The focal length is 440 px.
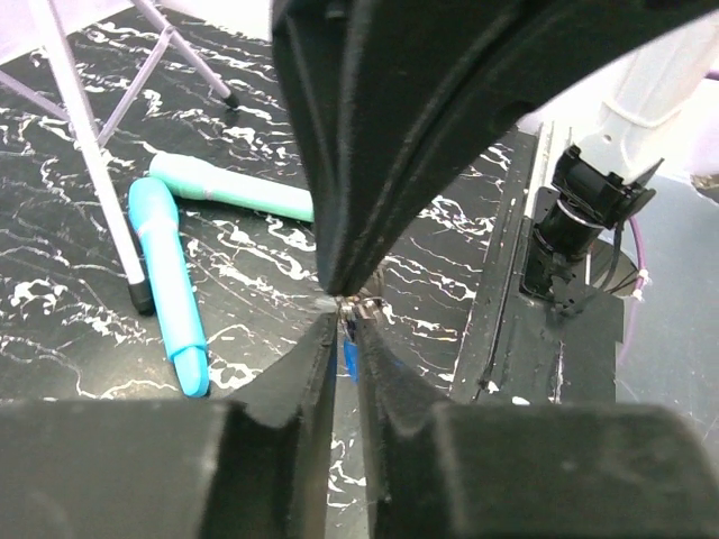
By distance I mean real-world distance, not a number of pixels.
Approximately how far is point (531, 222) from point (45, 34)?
52.0 centimetres

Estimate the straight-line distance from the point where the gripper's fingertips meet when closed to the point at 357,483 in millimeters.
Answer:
232

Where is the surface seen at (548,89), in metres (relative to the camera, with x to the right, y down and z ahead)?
(0.036, -0.033, 0.078)

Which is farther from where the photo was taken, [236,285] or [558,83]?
[236,285]

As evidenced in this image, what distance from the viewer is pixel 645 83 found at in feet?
1.09

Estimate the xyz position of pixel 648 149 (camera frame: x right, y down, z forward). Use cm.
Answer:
(25.8, -10.7, 37.7)

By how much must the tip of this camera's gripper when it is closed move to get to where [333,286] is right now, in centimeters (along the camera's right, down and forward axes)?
(-0.4, -1.4, -1.4)

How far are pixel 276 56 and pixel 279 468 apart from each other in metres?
0.11

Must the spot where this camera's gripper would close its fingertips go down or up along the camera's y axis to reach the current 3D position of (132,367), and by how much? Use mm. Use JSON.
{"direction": "down", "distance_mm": 60}

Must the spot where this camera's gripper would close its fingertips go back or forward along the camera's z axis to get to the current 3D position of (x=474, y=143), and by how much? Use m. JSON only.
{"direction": "back", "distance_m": 0.057}

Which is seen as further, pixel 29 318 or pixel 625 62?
pixel 29 318

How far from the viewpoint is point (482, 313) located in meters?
0.46

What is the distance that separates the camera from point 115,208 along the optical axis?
364 mm

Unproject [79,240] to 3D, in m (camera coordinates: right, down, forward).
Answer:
(-0.272, -0.032, 0.435)

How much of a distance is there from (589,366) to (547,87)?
42.6 cm

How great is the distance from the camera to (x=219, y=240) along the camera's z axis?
46.2 centimetres

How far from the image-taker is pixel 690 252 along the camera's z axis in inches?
22.46

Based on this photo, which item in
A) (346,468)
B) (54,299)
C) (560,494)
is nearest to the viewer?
(560,494)

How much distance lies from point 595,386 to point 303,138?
408 millimetres

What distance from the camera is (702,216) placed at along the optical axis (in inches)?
24.61

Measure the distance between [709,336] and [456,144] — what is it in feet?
1.80

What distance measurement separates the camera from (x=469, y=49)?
69mm

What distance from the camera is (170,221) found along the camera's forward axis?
1.387 feet

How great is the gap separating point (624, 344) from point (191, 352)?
1.404 feet

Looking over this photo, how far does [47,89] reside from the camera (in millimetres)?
587

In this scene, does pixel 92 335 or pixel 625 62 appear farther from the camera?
pixel 92 335

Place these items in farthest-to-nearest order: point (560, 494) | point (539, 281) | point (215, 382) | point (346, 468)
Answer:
1. point (539, 281)
2. point (215, 382)
3. point (346, 468)
4. point (560, 494)
